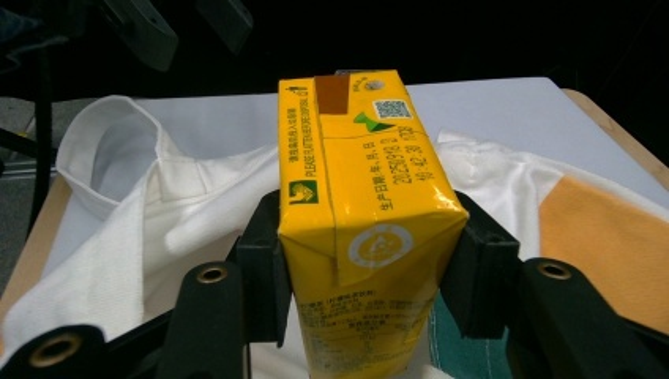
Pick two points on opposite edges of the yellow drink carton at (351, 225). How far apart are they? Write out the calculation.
Actual span ~ 3.9 cm
Edge pixels: (280, 225), (463, 225)
Span in pixels = 463 - 280 = 183 px
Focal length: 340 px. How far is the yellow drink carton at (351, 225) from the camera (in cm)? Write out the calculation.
Depth = focal length * actual span / span in pixels = 340 * 3.9 / 183 = 7.2 cm
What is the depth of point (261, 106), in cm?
34.9
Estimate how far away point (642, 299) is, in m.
0.155
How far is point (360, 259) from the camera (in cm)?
7.4
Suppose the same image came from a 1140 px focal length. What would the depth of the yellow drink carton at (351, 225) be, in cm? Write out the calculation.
Depth = focal length * actual span / span in pixels = 1140 * 3.9 / 183 = 24.3 cm
